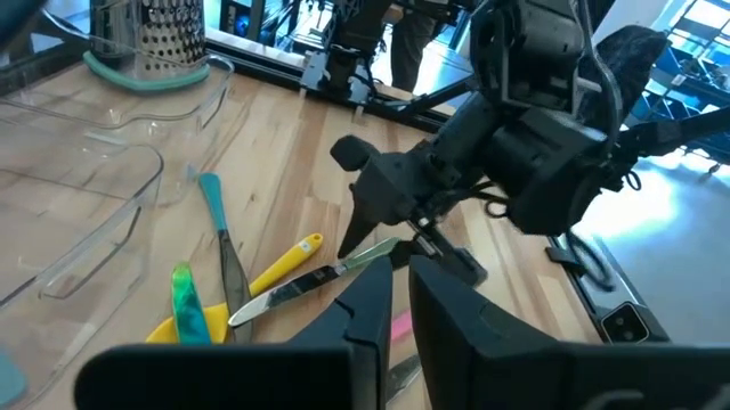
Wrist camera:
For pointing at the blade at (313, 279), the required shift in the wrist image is down.
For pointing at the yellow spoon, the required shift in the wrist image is down.
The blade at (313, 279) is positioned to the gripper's left.
